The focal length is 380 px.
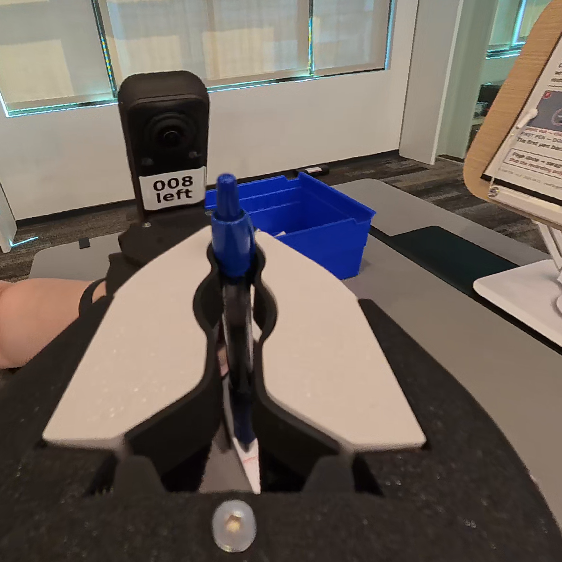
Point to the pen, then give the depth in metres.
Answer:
(232,252), 0.106 metres

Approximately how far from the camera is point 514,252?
617 mm

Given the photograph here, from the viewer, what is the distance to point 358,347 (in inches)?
3.29

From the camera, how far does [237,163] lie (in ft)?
9.984

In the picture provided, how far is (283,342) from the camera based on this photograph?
83mm

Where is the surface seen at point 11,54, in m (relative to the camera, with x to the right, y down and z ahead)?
(-1.682, -1.408, 2.094)

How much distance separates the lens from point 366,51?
317.3 cm

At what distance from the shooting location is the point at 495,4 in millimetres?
2951

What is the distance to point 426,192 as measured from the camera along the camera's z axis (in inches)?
113.90

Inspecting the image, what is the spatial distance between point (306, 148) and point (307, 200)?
9.183 feet

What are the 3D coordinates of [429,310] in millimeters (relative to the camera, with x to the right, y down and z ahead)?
(181, 36, 500)

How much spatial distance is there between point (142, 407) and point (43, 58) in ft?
9.736

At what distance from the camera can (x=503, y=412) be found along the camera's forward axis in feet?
1.227

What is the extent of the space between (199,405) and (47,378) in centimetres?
3.0
